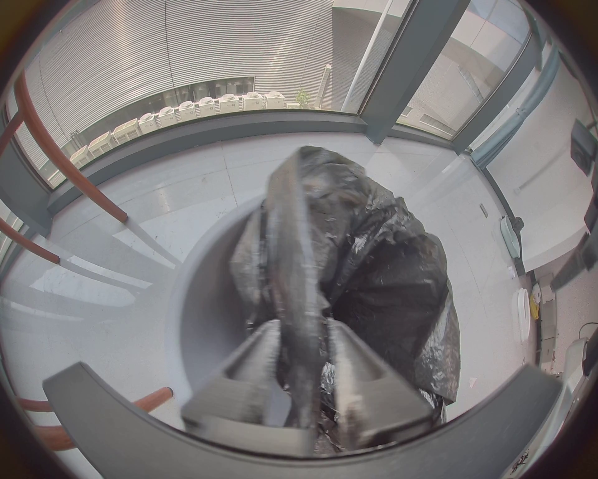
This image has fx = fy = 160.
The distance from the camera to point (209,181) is 39.0 centimetres.
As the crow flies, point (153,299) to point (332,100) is 88.3 centimetres.
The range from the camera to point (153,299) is 25.4 centimetres.
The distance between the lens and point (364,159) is 56.9 centimetres.
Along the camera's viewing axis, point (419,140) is 83.3 centimetres out.
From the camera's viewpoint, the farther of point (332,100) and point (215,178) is point (332,100).
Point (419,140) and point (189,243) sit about 136.0 centimetres from each other.
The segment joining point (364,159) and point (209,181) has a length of 55.3 centimetres.
